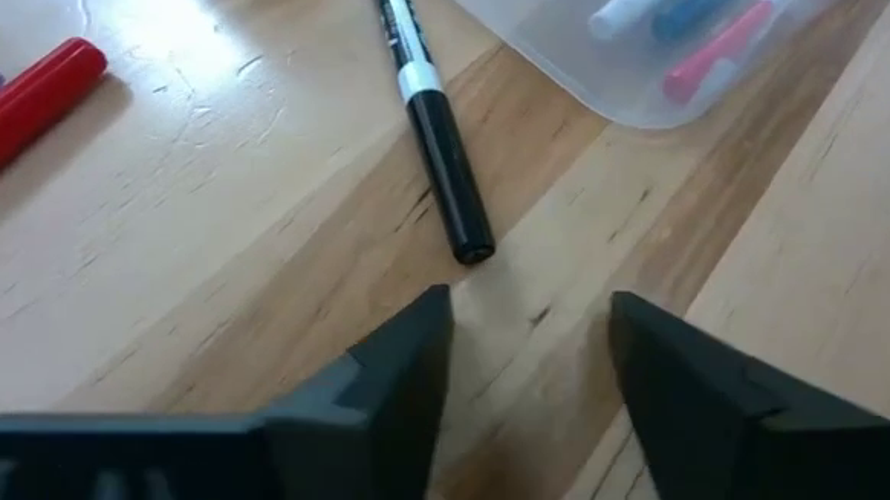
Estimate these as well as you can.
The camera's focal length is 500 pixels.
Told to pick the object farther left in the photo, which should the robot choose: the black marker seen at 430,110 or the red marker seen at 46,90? The red marker.
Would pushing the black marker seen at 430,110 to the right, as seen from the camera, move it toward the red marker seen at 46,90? No.
